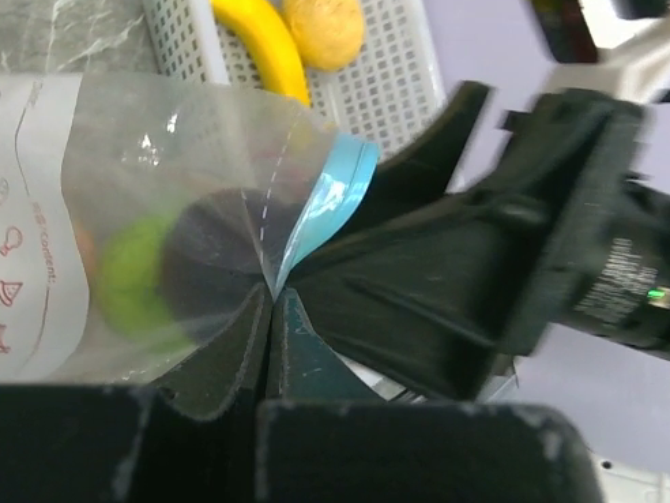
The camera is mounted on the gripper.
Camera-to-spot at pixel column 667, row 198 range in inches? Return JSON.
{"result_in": 8}
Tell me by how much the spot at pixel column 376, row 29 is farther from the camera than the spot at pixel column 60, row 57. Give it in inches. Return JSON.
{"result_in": 6}
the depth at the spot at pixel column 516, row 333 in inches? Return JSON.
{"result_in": 6}
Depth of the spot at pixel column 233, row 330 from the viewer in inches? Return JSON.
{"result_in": 4}
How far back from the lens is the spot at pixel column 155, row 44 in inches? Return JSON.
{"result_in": 15}
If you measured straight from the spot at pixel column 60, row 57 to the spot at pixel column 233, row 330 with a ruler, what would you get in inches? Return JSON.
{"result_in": 12}
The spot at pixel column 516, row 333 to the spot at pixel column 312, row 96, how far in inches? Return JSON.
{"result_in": 15}
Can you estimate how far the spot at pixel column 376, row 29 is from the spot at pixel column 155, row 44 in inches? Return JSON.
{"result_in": 9}
